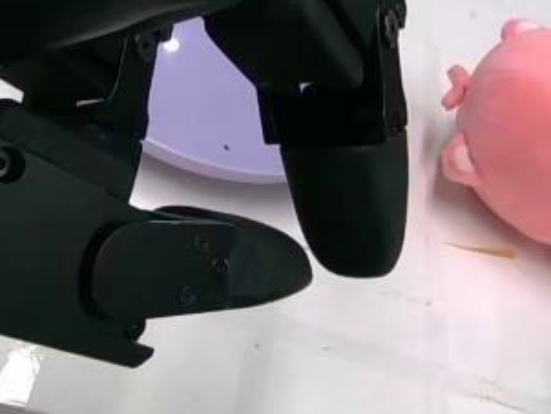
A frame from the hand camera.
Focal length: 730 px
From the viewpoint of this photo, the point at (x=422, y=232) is 40.7 cm away.
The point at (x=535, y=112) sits 35.7 cm from the camera.
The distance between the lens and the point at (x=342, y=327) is 34.9 cm.
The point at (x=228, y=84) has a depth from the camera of 41.1 cm.
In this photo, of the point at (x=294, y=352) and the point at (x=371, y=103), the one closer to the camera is the point at (x=371, y=103).
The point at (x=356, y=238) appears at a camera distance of 16.1 cm.
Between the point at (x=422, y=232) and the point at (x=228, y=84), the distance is 13.8 cm.
